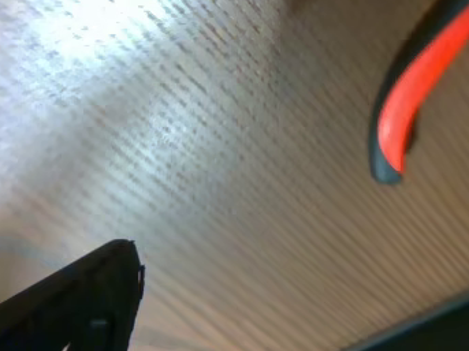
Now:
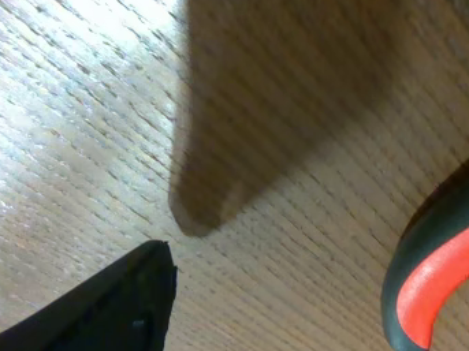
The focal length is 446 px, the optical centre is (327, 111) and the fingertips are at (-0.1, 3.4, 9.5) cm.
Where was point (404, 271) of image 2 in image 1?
[380, 111]
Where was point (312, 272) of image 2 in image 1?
[317, 131]
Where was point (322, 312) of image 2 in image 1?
[323, 174]
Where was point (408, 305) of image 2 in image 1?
[385, 136]
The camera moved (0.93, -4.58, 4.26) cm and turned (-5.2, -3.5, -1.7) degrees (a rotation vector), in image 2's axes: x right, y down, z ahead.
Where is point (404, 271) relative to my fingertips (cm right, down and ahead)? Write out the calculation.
Match in image 1: (380, 111)
Lens distortion: small
Without the rotation = (380, 111) rotated by (5.2, 3.5, 1.7) degrees = (409, 72)
Disparity in y = 72 - 271 = -199 px
Pixels from centre = 72 - 111 = -39 px
Depth = (focal length * move down - pixels from centre * move ahead) / disparity = (446 * (-4.58) - (-39) * 4.26) / (-199) = (-2042.68 - (-166.14)) / (-199) = -1876.54 / (-199) = 9.4 cm
Right of the camera = (x - centre x) * depth / focal length = (404 - 327) * 9.4 / 446 = 1.6 cm
Down from the camera = (y - centre y) * depth / focal length = (271 - 111) * 9.4 / 446 = 3.4 cm
Offset = (right, down, depth) - fingertips = (1.6, 3.4, 9.4) - (-0.1, 3.4, 9.5) = (1.7, 0.0, -0.1) cm
Is that point where the fingertips would close? yes
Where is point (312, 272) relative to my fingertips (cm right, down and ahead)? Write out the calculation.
Match in image 1: (317, 131)
Lens distortion: small
Without the rotation = (317, 131) rotated by (5.2, 3.5, 1.7) degrees = (344, 91)
Disparity in y = 91 - 272 = -181 px
Pixels from centre = 91 - 111 = -20 px
Depth = (focal length * move down - pixels from centre * move ahead) / disparity = (446 * (-4.58) - (-20) * 4.26) / (-181) = (-2042.68 - (-85.2)) / (-181) = -1957.48 / (-181) = 10.8 cm
Right of the camera = (x - centre x) * depth / focal length = (312 - 327) * 10.8 / 446 = -0.4 cm
Down from the camera = (y - centre y) * depth / focal length = (272 - 111) * 10.8 / 446 = 3.9 cm
Offset = (right, down, depth) - fingertips = (-0.4, 3.9, 10.8) - (-0.1, 3.4, 9.5) = (-0.3, 0.5, 1.3) cm
Is that point where the fingertips would close? maybe
